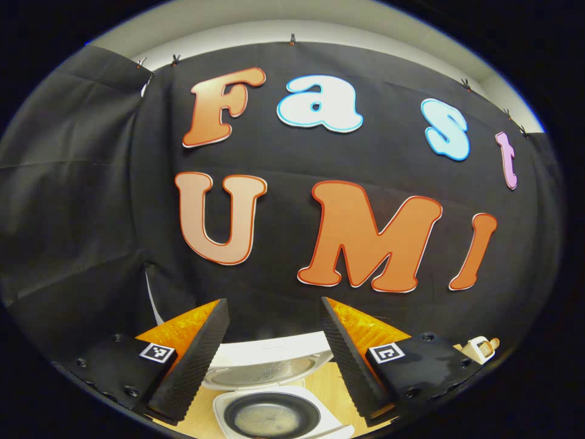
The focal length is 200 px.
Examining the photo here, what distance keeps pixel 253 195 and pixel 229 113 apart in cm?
28.3

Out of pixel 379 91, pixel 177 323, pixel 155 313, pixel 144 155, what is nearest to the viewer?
pixel 177 323

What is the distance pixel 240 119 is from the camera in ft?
1.481

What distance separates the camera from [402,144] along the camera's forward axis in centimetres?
41.3

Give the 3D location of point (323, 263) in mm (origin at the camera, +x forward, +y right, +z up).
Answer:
(471, 80, -122)

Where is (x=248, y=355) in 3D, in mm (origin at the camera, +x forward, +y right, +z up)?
(198, -53, -208)

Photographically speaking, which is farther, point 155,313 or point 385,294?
point 155,313

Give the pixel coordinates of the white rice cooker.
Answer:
(281, 421)

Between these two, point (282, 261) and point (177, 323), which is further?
point (282, 261)

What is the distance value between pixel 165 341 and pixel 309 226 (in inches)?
16.40

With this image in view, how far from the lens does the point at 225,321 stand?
12.6 cm

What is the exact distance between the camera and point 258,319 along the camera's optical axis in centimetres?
56.4

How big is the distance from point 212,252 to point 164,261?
0.285 meters

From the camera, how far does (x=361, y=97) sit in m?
0.410

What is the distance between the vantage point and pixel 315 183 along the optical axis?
44.6 centimetres

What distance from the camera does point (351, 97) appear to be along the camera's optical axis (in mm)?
412

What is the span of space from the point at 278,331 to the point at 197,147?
722mm

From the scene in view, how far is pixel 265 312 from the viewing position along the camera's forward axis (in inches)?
21.74
